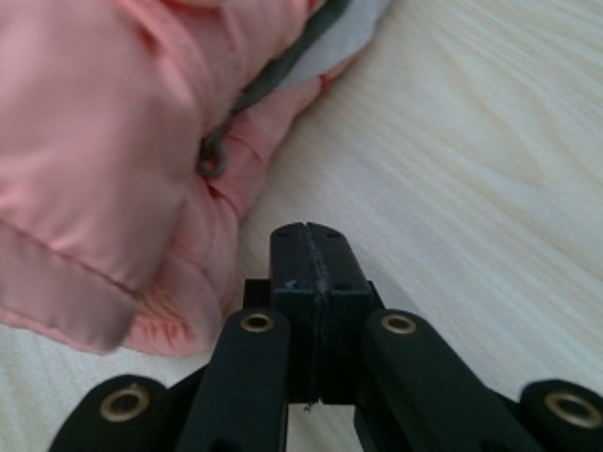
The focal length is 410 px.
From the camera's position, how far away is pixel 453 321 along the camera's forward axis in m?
0.124

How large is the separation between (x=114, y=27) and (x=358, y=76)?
106mm

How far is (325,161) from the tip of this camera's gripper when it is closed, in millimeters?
45

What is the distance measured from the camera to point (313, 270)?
8.1cm

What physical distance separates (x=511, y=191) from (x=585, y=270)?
31 millimetres

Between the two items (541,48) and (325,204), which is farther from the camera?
(541,48)

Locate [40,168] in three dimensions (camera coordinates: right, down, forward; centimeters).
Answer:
(-4.4, -1.0, 6.5)

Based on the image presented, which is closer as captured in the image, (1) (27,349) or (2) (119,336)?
(2) (119,336)

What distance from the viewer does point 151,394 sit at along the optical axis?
5.6cm

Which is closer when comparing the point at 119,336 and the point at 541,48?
the point at 119,336

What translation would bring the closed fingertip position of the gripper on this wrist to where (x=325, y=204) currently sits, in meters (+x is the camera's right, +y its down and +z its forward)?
(0.009, -0.014, 0.026)

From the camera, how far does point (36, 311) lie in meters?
0.065

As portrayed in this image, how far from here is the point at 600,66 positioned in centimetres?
15.8

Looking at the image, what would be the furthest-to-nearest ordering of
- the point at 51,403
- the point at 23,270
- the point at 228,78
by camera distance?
1. the point at 51,403
2. the point at 228,78
3. the point at 23,270

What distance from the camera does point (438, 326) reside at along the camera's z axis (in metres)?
0.123

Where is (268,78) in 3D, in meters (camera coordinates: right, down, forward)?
(-0.010, -0.043, 0.118)

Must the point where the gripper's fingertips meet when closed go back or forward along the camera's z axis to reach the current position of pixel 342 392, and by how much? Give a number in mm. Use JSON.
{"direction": "back", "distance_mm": 33}

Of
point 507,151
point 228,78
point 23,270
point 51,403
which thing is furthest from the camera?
point 507,151

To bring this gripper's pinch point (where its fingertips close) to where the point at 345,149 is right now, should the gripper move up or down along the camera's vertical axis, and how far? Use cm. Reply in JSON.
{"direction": "up", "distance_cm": 3.3}

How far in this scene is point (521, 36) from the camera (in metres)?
0.165

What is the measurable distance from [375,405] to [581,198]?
11.0 cm

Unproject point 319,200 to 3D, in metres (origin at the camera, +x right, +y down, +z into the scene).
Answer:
(0.006, -0.009, 0.140)

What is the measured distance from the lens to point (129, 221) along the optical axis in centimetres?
7.2

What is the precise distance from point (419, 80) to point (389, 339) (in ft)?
0.397

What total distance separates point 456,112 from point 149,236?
0.121 m

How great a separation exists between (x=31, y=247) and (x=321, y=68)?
0.110 meters

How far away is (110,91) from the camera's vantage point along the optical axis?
0.226 feet
